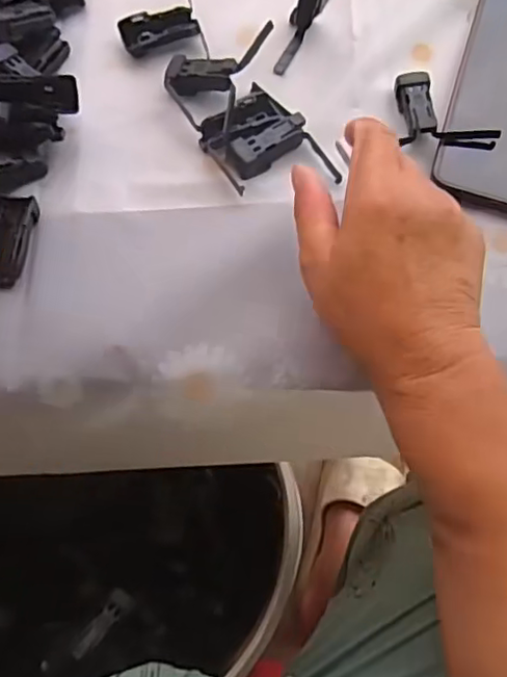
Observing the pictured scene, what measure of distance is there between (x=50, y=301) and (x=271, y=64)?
19.4 cm

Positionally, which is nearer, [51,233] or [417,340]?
[417,340]

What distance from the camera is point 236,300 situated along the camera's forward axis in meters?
0.34

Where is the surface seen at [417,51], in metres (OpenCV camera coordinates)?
(0.103, -0.181, 0.375)

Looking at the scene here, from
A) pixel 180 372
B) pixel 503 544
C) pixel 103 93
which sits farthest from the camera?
pixel 103 93

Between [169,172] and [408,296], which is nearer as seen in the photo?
[408,296]

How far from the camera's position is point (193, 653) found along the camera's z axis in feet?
1.56

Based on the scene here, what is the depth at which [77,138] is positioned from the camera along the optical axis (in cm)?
37.0

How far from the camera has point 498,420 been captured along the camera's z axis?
10.61 inches

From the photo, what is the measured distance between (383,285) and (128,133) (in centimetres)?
19.6

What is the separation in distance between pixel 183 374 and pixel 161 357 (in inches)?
0.57

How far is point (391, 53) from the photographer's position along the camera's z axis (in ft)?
1.23

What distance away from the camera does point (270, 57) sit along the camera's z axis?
38.2 centimetres

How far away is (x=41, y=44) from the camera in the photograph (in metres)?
0.37

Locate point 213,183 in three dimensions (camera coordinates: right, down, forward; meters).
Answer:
(-0.023, -0.090, 0.360)

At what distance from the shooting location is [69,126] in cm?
36.8

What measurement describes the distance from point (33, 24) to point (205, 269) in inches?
7.08

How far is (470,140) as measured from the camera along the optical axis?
1.150 feet

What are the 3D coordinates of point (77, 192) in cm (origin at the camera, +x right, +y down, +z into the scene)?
(-9.9, -8.3, 36.0)

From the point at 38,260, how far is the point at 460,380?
22.9cm

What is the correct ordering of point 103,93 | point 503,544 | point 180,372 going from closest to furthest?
point 503,544
point 180,372
point 103,93

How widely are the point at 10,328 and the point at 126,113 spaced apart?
0.466 feet
